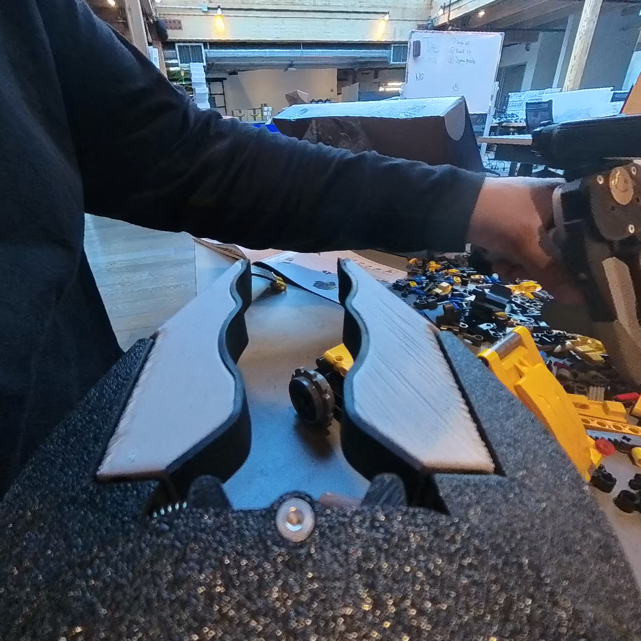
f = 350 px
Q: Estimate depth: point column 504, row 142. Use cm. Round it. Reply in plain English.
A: About 215 centimetres.
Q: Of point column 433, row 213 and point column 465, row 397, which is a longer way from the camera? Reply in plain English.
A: Point column 433, row 213 lies farther out.
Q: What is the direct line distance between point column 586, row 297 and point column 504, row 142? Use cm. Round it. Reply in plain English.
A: I get 239 centimetres.
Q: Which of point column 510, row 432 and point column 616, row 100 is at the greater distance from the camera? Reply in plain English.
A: Point column 616, row 100 is further.
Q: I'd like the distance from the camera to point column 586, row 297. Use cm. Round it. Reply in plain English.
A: Maybe 25 centimetres.
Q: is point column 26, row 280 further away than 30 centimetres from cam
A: No.
